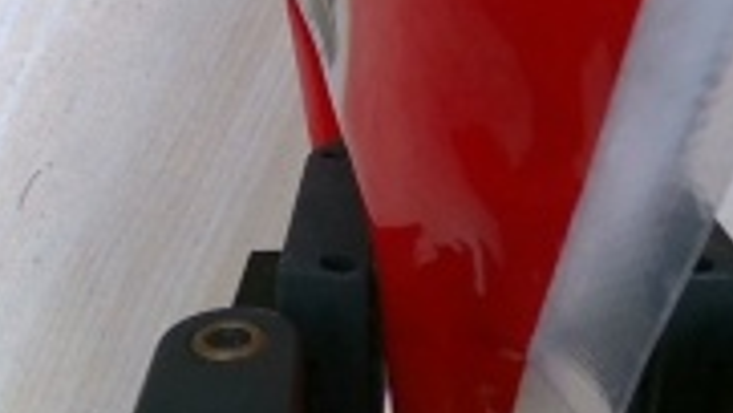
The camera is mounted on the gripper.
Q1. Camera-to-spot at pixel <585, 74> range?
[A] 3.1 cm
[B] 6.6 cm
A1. B

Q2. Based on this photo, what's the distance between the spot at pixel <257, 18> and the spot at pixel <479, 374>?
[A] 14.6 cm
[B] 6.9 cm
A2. A

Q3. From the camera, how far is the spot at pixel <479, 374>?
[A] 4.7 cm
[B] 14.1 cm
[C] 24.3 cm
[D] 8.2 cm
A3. D

